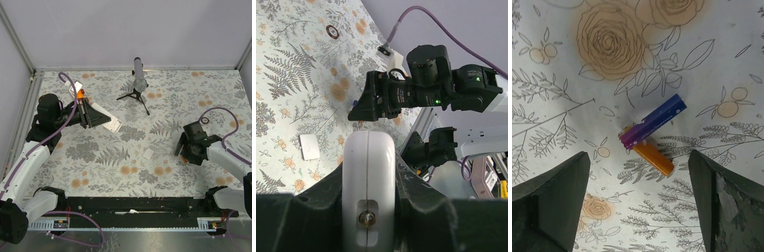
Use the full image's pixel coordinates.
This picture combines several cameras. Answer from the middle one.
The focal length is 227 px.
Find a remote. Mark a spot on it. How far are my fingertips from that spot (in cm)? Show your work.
Where the fingertips would meet: at (375, 156), depth ≈ 14.9 cm
Remote: at (310, 147), depth ≈ 42.9 cm
Ahead = object depth − fingertip depth = 42.9 − 14.9 = 28.0 cm
Right of the fingertips ≈ -12.8 cm
Down from the fingertips ≈ 1.7 cm
Straight-line distance = √(ahead² + right² + down²) = √(28.0² + (-12.8)² + 1.7²) = 30.8 cm
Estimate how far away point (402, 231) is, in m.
0.078
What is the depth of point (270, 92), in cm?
40.7
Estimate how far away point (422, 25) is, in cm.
75.5
